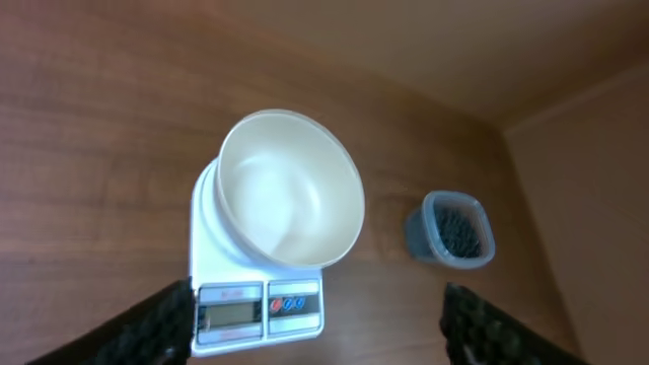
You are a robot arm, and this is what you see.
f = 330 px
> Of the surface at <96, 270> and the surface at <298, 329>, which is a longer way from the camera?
surface at <298, 329>
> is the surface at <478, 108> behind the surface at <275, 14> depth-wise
yep
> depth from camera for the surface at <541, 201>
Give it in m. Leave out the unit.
0.864
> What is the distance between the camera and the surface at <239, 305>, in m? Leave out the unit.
0.333
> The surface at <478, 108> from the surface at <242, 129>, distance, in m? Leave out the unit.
0.730
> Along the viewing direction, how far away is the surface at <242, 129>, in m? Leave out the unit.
0.322
